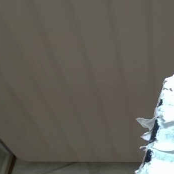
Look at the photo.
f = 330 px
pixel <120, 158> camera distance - 728 mm
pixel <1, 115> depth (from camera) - 630 mm
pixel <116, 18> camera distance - 399 mm
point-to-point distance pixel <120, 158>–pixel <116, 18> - 410 mm
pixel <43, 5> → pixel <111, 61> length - 118 mm
